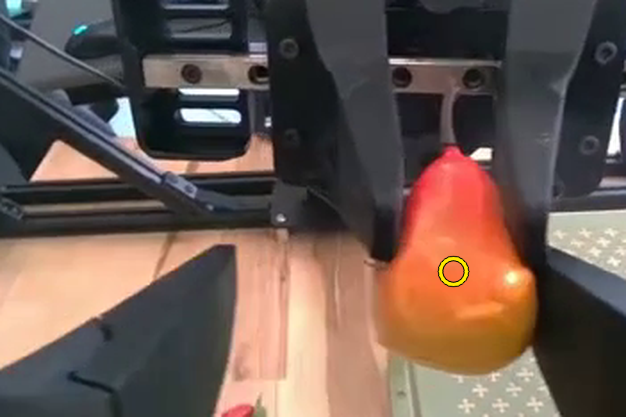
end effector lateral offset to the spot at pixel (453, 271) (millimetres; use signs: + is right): 8
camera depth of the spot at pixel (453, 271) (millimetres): 88
